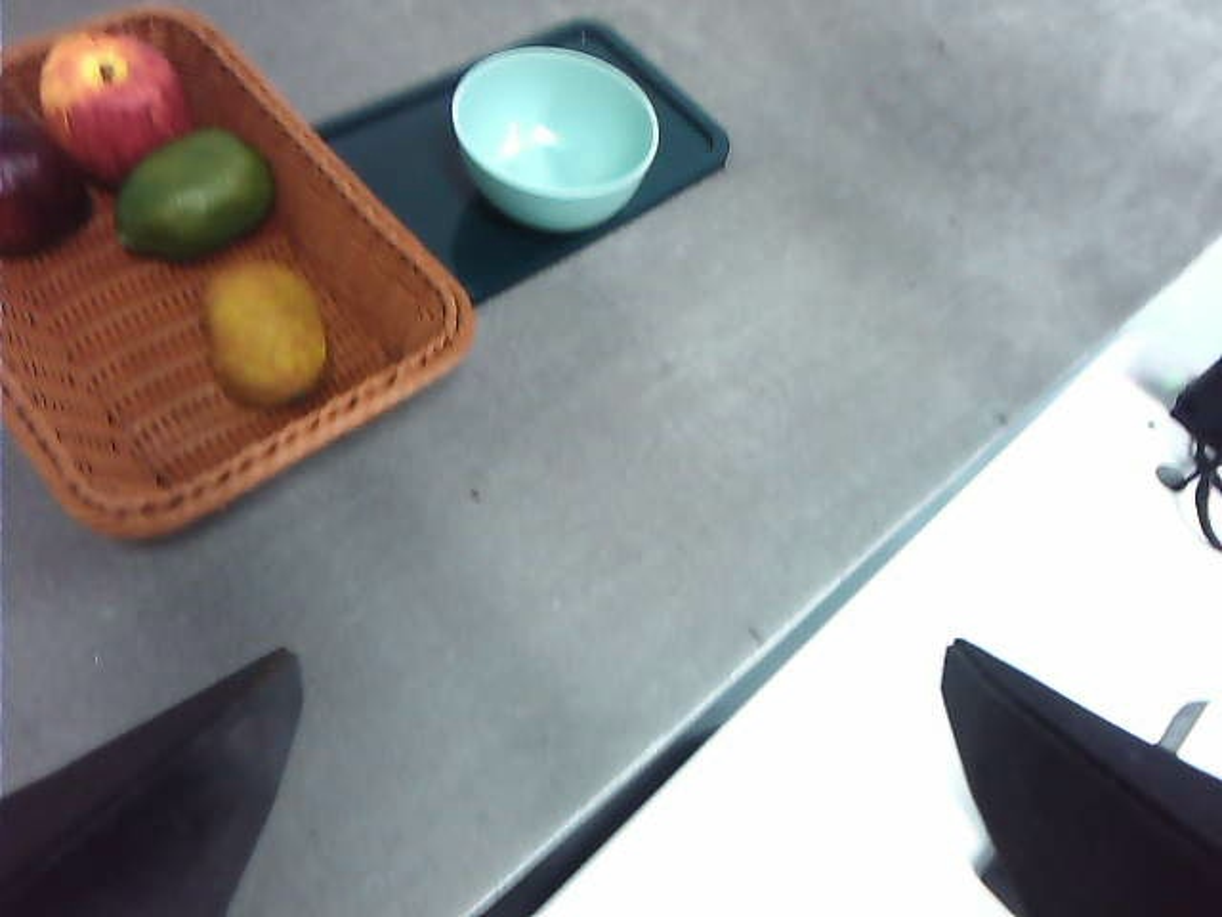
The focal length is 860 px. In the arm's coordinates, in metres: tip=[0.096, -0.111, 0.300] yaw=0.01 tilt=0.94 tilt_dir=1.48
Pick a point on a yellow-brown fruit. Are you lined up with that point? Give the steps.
Yellow-brown fruit: pixel (264, 333)
Where the gripper would land if lowered straight down: (544, 905)
Gap right in the picture: about -0.144 m
Gap up in the picture: about 0.232 m
Picture right, in the arm's axes = (cos(yaw), sin(yaw)) = (cos(0.01), sin(0.01)) = (1.000, 0.010)
Picture up, in the arm's axes = (-sin(yaw), cos(yaw)) = (-0.010, 1.000)
Move = gap right * picture right + gap up * picture up = -0.144 * (1.000, 0.010) + 0.232 * (-0.010, 1.000) = (-0.146, 0.231) m
Goal = tip + move = (0.096, -0.111) + (-0.146, 0.231) = (-0.050, 0.120) m
Distance to move = sqrt((-0.146)^2 + 0.231^2) = 0.273 m
Lined up (within 0.02 m)? 0.273 >= 0.02, so no
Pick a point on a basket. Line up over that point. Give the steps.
Basket: pixel (115, 383)
Where the gripper would land if lowered straight down: (544, 905)
Gap right in the picture: about -0.223 m
Gap up in the picture: about 0.228 m
Picture right, in the arm's axes = (cos(yaw), sin(yaw)) = (cos(0.01), sin(0.01)) = (1.000, 0.010)
Picture up, in the arm's axes = (-sin(yaw), cos(yaw)) = (-0.010, 1.000)
Move = gap right * picture right + gap up * picture up = -0.223 * (1.000, 0.010) + 0.228 * (-0.010, 1.000) = (-0.225, 0.226) m
Goal = tip + move = (0.096, -0.111) + (-0.225, 0.226) = (-0.129, 0.115) m
Distance to move = sqrt((-0.225)^2 + 0.226^2) = 0.319 m
Lined up to begin with (within 0.02 m)? 0.319 >= 0.02, so no
